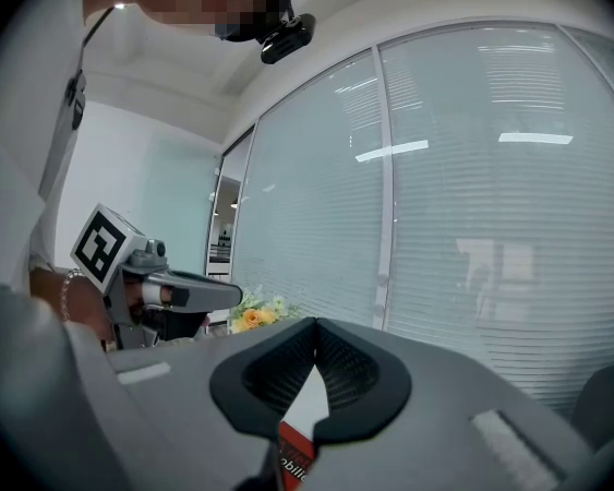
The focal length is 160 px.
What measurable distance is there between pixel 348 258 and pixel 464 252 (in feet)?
1.208

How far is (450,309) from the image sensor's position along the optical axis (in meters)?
0.342

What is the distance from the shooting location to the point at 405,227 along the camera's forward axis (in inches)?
18.06

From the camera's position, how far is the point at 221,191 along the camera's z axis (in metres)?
2.069

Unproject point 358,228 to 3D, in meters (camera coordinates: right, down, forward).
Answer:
(0.185, -0.060, 0.574)

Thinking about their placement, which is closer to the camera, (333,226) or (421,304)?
(421,304)

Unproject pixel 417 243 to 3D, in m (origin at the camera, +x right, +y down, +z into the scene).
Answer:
(0.325, -0.002, 0.430)

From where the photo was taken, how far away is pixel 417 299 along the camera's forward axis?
41.1 cm

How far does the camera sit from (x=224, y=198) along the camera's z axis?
209.9cm

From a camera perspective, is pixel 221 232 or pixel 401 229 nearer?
pixel 401 229

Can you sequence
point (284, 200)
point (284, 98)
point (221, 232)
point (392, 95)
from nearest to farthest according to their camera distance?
point (392, 95) < point (284, 200) < point (284, 98) < point (221, 232)

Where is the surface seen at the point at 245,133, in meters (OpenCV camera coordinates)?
(-0.687, -1.220, 1.538)

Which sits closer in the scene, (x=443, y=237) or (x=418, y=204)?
(x=443, y=237)

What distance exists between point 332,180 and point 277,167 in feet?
1.581

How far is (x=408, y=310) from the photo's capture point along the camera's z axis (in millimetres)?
423

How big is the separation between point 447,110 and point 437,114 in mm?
39

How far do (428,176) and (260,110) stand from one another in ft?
5.636

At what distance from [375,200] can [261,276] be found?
0.747 metres

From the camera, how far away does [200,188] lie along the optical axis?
183.0cm

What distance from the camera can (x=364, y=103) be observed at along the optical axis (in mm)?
594

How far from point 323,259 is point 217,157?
2206 millimetres

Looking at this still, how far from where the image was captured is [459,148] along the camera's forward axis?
34.0 centimetres

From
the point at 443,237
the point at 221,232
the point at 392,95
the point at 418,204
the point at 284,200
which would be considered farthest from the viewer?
the point at 221,232
